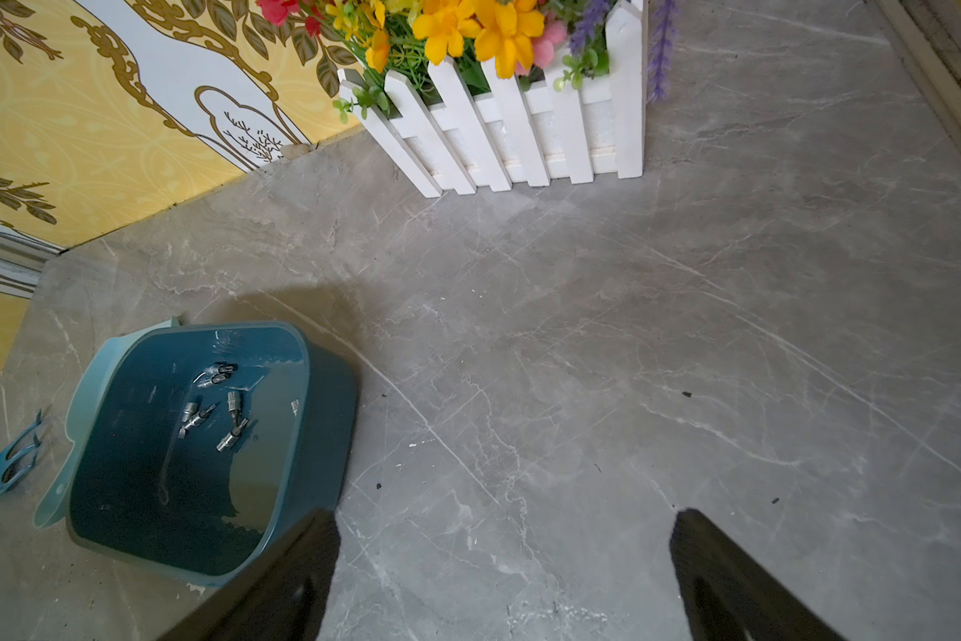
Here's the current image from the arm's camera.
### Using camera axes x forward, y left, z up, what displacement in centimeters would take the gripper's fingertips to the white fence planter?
[18.4, -0.6, 18.3]

